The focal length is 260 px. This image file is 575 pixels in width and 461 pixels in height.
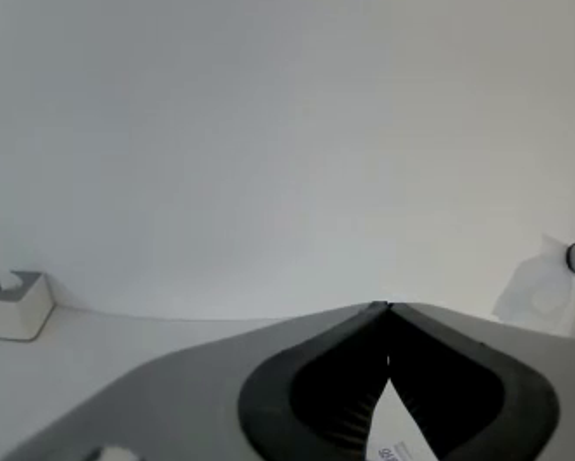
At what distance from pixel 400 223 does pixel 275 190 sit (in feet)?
0.846

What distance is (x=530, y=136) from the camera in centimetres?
45.8

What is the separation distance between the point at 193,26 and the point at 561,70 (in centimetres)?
97.5

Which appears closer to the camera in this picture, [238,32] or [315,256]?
[238,32]

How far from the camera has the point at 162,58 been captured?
37.8 centimetres

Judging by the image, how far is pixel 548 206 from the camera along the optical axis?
21.09 inches

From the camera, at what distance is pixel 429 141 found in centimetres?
44.8

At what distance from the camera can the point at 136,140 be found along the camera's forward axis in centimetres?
41.8

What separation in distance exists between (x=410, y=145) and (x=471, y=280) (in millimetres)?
412

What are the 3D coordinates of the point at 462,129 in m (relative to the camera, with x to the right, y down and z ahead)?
(0.367, -0.212, 0.443)

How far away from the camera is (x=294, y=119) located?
0.423 m

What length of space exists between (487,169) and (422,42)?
335 mm

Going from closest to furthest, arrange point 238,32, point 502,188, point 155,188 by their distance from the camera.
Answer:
point 238,32
point 155,188
point 502,188

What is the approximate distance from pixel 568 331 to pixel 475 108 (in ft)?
4.192

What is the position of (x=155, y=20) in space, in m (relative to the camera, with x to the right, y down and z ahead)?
(-0.245, -0.322, 0.355)

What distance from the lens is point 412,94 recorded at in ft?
1.361

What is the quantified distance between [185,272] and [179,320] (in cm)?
10.3

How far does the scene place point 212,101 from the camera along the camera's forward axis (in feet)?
1.333

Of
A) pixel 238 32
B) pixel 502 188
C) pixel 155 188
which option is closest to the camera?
pixel 238 32

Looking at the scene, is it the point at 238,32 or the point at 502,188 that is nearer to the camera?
the point at 238,32

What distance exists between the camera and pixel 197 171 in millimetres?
441

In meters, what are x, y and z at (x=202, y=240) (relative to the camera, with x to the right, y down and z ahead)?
(-0.148, 0.020, 0.480)

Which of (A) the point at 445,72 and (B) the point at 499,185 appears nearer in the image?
(A) the point at 445,72
